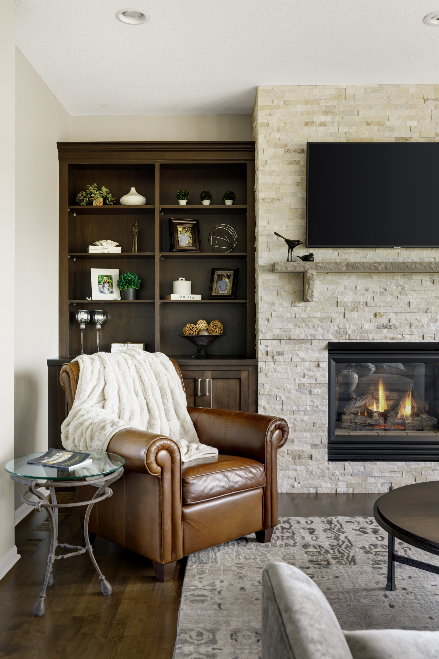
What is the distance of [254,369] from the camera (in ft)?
10.9

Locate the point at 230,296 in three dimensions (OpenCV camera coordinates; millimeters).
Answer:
(84, -265, 3754)

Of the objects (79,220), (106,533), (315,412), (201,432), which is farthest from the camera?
(79,220)

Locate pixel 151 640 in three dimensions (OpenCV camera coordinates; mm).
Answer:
(-245, 1115, 1697)

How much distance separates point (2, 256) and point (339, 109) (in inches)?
97.8

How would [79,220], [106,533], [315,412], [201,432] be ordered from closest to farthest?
[106,533]
[201,432]
[315,412]
[79,220]

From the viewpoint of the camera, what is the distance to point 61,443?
3.30 meters

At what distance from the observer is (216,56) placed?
296 cm

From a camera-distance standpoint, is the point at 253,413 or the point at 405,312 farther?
the point at 405,312

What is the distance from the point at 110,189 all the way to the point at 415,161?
7.70 feet

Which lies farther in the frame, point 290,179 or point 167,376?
point 290,179

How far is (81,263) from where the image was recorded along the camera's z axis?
3.88 m

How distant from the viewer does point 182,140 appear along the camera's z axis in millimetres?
3844

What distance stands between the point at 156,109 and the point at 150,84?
1.35 feet

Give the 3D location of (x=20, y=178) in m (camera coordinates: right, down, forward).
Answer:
(-1.23, -0.93, 2.92)

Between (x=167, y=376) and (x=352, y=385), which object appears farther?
(x=352, y=385)

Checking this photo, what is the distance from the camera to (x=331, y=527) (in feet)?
8.65

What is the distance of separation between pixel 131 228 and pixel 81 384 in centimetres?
180

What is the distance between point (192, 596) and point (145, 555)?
0.28m

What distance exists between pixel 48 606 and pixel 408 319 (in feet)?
8.94

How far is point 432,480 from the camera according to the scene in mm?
3389

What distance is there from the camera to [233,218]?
388cm

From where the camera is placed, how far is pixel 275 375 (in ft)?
10.8
